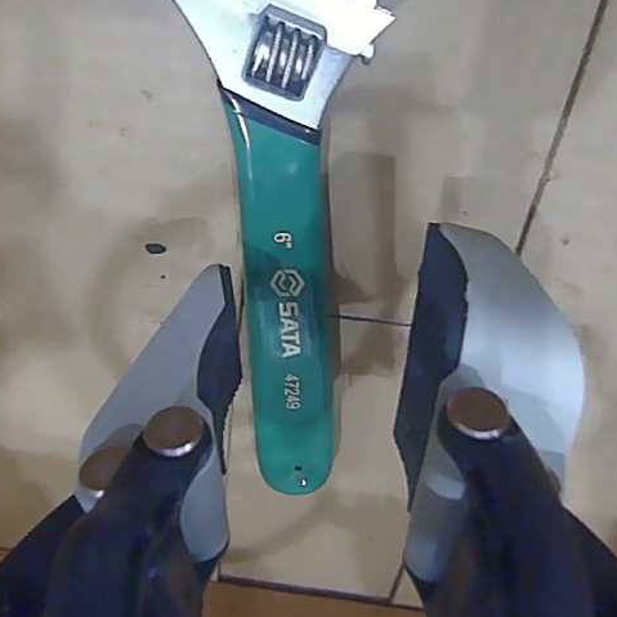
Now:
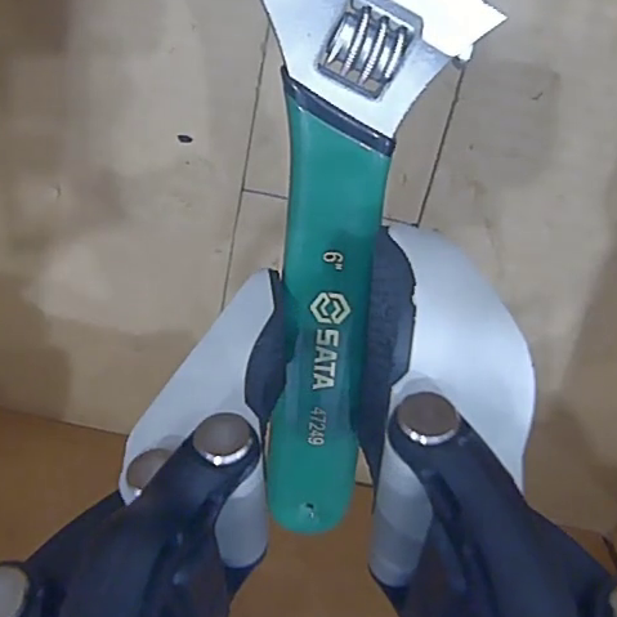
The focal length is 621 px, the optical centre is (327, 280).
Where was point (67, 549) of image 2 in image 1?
on the gripper
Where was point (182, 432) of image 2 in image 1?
on the gripper
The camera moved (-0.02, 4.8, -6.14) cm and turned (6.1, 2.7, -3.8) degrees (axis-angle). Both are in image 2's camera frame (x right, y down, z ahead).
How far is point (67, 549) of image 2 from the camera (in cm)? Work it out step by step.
Match in image 1: it moves with the camera, so can't triangulate
Depth by eye ≈ 7.9 cm
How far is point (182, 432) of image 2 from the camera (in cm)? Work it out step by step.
Match in image 1: it moves with the camera, so can't triangulate
Depth by eye ≈ 9.2 cm
